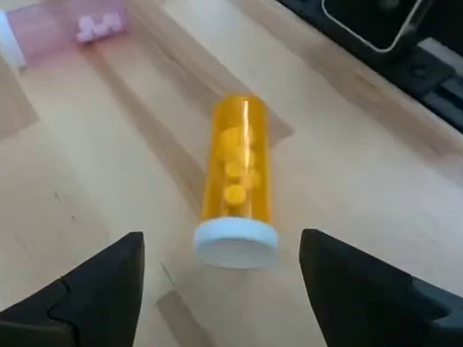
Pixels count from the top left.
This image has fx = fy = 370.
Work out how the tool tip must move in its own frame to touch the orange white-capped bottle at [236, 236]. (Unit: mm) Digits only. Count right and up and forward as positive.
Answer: [+5, +0, +6]
